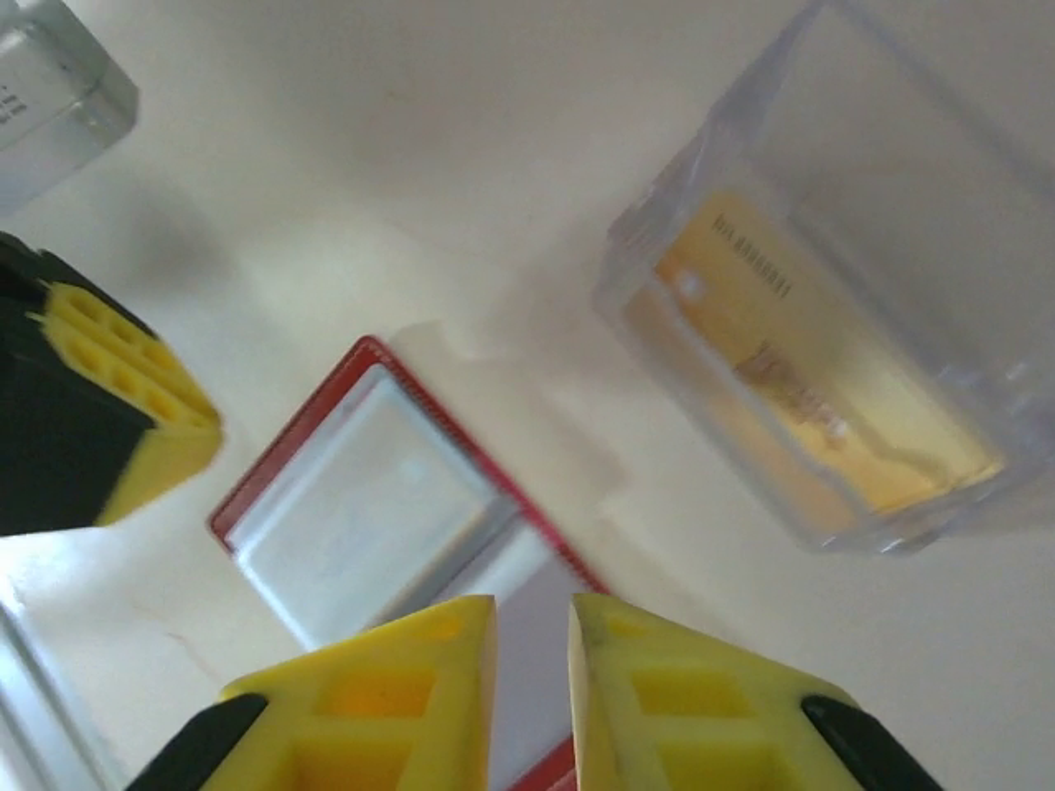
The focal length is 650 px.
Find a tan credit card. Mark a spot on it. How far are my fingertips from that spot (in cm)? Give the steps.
Where the fingertips would meet: at (533, 627), depth: about 9.4 cm
Tan credit card: at (887, 399), depth: about 17.5 cm
Ahead = object depth - fingertip depth = 17.5 - 9.4 = 8.1 cm
Right of the fingertips: about 9.7 cm
Down from the fingertips: about -3.3 cm
Total distance = sqrt(ahead^2 + right^2 + down^2) = sqrt(8.1^2 + 9.7^2 + (-3.3)^2) = 13.1 cm
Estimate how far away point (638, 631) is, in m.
0.078
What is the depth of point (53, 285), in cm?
17.7
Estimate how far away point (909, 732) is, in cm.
18.4
